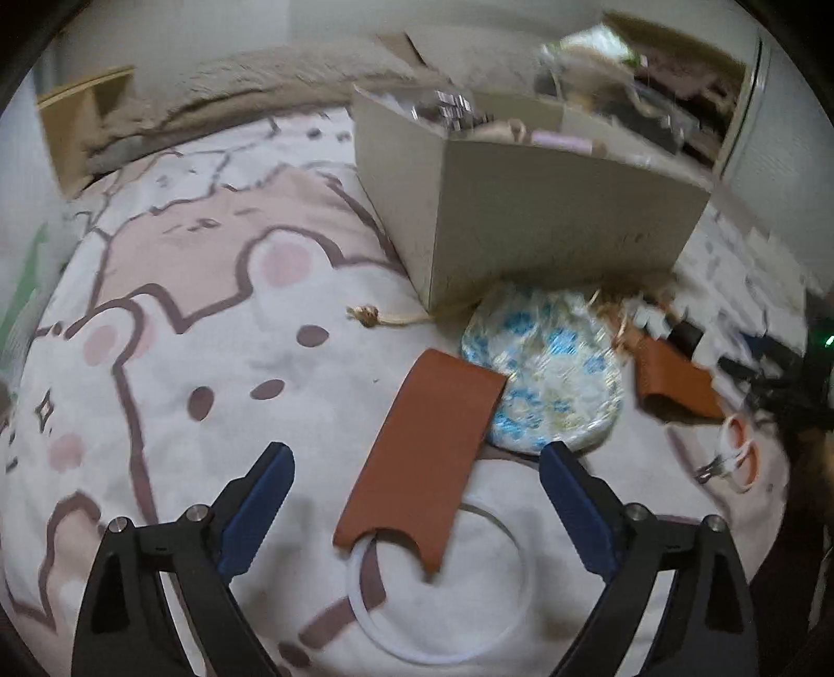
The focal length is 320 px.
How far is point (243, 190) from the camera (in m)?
0.307
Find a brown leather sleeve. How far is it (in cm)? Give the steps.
Location: (422, 459)
Opposite edges: (373, 444), (468, 477)
Span in the image = sqrt((468 - 373)^2 + (477 - 444)^2) = 101 px
Actual span ≈ 4.5 cm
Depth = focal length * actual span / span in the image = 320 * 4.5 / 101 = 14.3 cm
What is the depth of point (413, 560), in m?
0.119
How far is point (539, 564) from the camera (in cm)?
11.8
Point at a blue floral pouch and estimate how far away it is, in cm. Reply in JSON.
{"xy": [548, 386], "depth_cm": 17.3}
